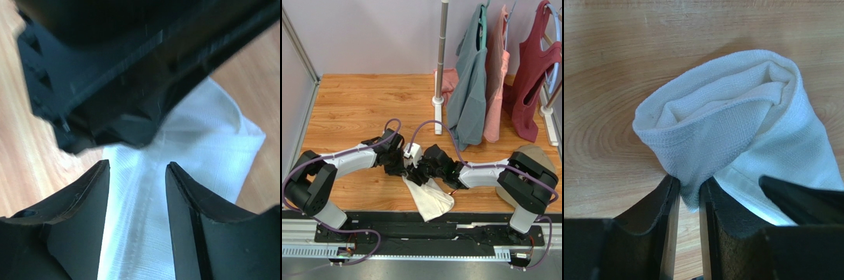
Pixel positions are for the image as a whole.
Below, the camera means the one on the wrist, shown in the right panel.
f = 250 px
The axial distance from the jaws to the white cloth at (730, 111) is 0.006m.
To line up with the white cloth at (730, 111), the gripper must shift right.
